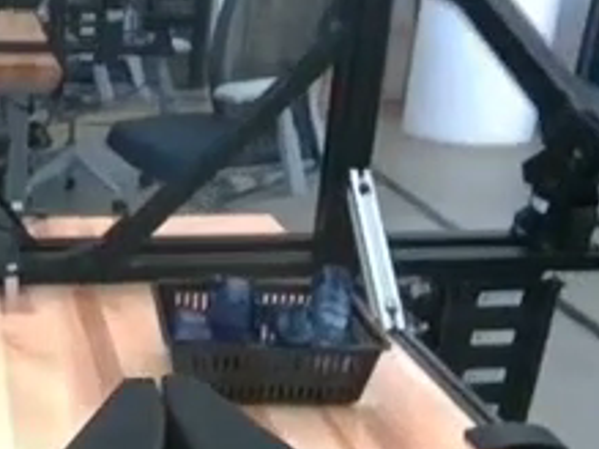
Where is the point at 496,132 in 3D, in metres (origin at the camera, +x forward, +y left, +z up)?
(4.552, -0.892, 0.431)

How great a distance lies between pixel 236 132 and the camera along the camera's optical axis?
805mm

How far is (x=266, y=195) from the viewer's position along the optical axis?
286.0 centimetres

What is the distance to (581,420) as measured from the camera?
2.446 meters

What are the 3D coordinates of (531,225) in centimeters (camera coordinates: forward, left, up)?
(98.2, -22.7, -0.2)

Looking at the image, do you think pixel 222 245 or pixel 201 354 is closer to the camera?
pixel 201 354

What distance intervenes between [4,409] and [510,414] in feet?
1.892

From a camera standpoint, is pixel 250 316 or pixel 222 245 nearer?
pixel 250 316

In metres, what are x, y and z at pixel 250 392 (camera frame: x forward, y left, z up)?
(0.627, 0.036, -0.118)

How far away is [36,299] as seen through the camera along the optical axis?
75.7 centimetres

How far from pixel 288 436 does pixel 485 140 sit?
13.512ft

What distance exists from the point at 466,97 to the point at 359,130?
12.381ft

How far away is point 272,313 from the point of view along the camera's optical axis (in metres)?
0.645

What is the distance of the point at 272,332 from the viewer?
640mm

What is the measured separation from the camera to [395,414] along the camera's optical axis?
25.75 inches

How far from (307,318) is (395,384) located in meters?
0.095

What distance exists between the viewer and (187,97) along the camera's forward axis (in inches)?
127.56

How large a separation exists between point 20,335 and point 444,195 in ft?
11.041

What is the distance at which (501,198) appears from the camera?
3984 mm

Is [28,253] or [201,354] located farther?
[28,253]

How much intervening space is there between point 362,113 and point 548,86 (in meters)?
0.194
